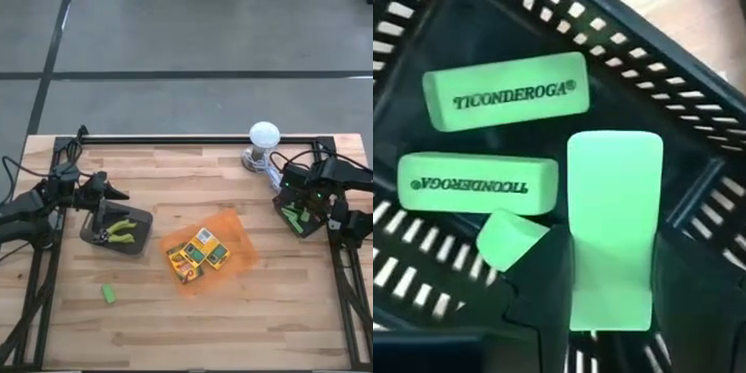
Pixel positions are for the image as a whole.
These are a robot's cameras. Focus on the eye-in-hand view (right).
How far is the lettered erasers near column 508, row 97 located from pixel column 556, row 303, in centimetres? 8.9 cm
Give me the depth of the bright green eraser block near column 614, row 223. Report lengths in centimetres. 9.8 cm
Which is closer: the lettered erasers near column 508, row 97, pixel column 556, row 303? pixel column 556, row 303
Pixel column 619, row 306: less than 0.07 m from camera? no
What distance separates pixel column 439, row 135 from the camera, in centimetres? 16.0 cm
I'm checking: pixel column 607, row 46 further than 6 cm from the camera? yes
